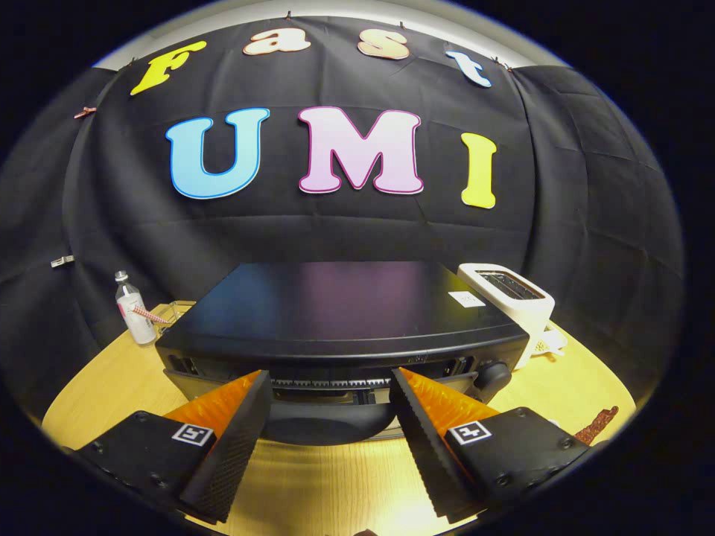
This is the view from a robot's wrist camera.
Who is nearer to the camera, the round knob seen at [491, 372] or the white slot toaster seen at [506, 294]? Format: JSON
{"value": "round knob"}
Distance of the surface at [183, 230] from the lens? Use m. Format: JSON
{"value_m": 0.560}
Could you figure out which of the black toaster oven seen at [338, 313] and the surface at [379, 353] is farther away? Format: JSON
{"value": "black toaster oven seen at [338, 313]"}
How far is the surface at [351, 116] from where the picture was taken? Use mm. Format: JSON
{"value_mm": 581}
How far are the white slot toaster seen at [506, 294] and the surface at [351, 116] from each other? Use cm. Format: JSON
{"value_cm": 65.0}
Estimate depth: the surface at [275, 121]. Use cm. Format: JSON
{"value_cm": 54.3}
